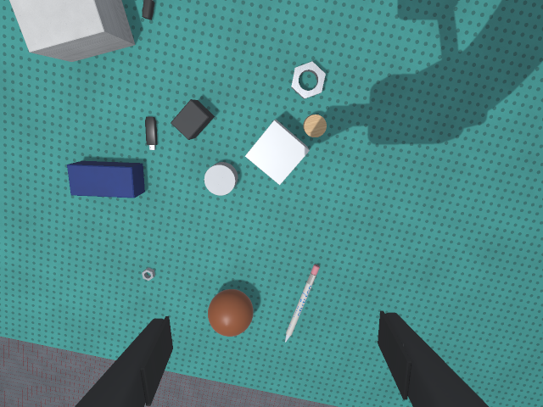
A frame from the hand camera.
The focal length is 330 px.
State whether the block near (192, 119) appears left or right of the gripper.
left
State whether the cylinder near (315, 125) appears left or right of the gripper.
right
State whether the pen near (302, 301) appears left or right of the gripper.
right
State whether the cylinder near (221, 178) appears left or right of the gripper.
left
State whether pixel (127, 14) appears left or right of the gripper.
left
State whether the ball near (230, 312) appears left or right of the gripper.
left
